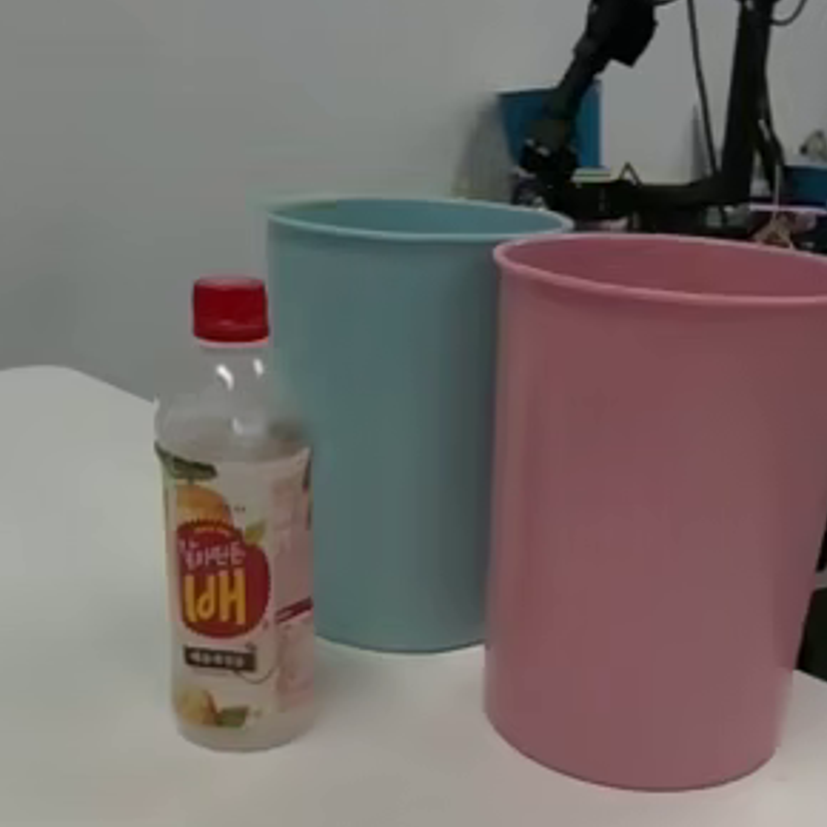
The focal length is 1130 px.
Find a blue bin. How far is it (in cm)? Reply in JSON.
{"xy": [389, 337], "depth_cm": 53.7}
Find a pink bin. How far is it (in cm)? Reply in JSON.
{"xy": [665, 466], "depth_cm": 44.0}
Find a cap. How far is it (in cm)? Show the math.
Location: (215, 306)
Opposite edges: (195, 309), (266, 309)
Apparent span = 266 - 195 = 71 px
Physical span ≈ 2.9 cm
Distance = focal length × physical span / apparent span = 1130 × 2.9 / 71 = 46.2 cm
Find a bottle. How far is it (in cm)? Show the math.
Location: (238, 477)
Opposite edges: (222, 281), (251, 748)
Apparent span = √((251 - 222)² + (748 - 281)²) = 468 px
Physical span ≈ 20.8 cm
Distance = focal length × physical span / apparent span = 1130 × 20.8 / 468 = 50.2 cm
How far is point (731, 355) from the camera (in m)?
0.417
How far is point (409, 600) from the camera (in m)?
0.600
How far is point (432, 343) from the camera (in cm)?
54.0
